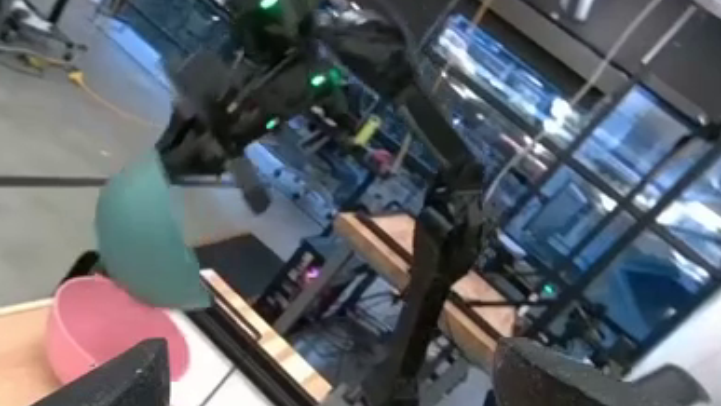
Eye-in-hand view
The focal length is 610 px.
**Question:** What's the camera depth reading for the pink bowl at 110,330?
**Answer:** 0.61 meters

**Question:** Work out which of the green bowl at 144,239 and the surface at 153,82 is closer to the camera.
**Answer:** the green bowl at 144,239

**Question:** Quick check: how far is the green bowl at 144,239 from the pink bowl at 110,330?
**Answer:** 0.17 meters

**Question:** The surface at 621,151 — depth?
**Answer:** 4.34 meters

